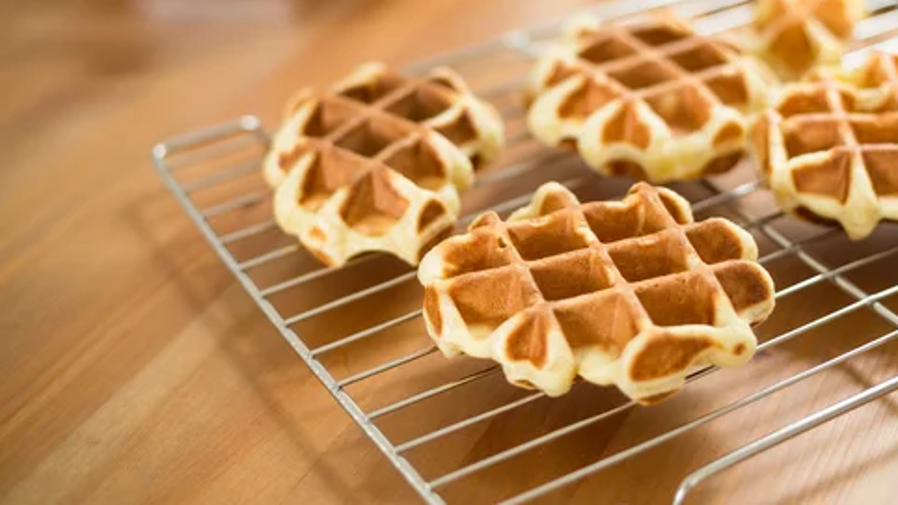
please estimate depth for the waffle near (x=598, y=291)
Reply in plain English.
Along the camera's viewing axis, the waffle near (x=598, y=291) is 584 mm out.
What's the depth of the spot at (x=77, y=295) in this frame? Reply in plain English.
The distance between the lens and the spot at (x=77, y=295) is 644 mm.
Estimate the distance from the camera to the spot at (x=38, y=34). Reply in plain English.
Seen from the camera, the spot at (x=38, y=34) lies at a depth of 781 mm.
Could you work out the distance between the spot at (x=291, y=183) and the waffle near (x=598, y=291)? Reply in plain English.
The straight-line distance between the spot at (x=291, y=183) and the waffle near (x=598, y=291) is 115 mm.
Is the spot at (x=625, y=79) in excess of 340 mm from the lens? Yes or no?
Yes
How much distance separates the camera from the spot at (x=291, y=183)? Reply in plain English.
The distance between the camera and the spot at (x=291, y=183) comes out to 638 mm.
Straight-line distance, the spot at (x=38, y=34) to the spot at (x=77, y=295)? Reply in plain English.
The real-world distance between the spot at (x=38, y=34) and the spot at (x=77, y=295) is approximately 170 mm.
